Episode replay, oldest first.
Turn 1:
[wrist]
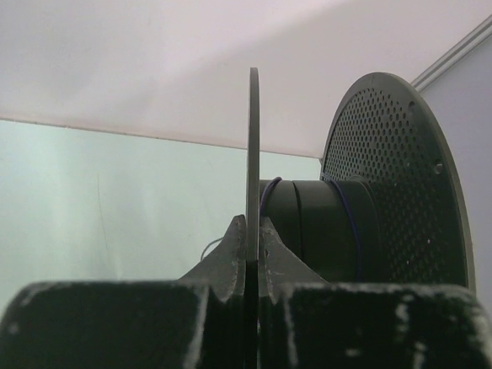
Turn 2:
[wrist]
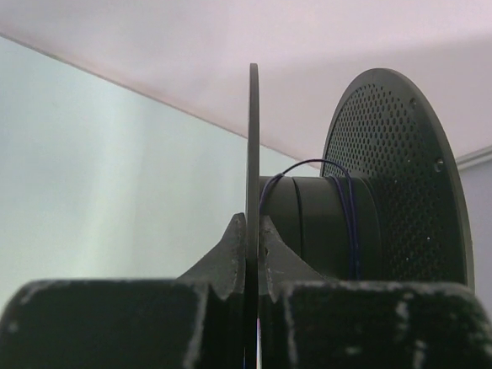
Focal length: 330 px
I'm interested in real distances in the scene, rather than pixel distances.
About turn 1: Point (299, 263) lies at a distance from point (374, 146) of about 9.4 centimeters.
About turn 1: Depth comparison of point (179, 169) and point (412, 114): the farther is point (179, 169).
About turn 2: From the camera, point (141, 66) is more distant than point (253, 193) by 43.9 centimeters.
